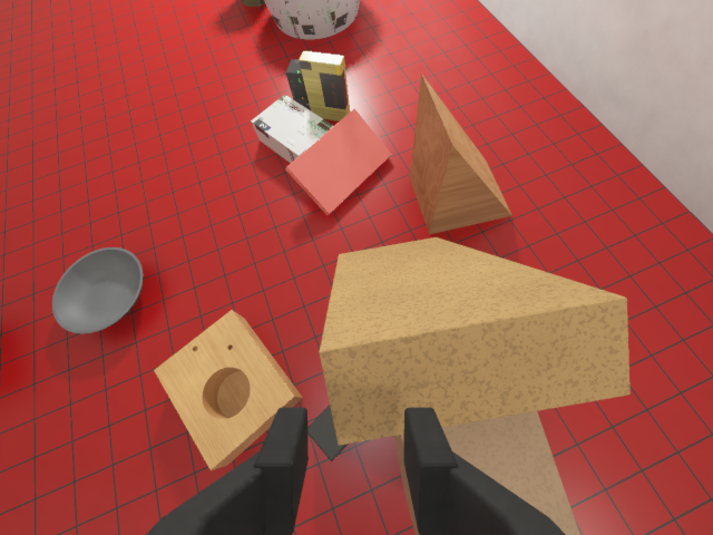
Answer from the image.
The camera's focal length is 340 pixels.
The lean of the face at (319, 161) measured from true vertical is 58 degrees.
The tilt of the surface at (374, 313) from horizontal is 56 degrees.
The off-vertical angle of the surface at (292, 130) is 90 degrees.
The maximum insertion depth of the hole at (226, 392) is 3.0 centimetres.
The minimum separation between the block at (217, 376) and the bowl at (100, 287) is 7.8 centimetres.
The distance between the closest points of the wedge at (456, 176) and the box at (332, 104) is 12.7 centimetres.
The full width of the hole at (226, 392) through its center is 4.4 centimetres.
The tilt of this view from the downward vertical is 24 degrees.
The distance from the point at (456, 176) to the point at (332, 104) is 23.4 centimetres.
